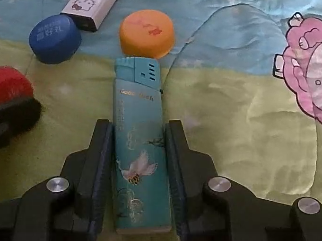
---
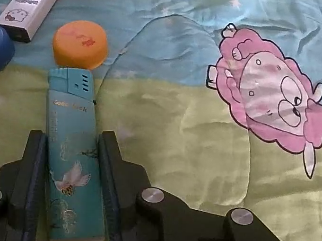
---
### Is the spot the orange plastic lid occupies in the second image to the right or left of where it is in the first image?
left

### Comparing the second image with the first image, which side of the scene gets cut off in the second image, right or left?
left

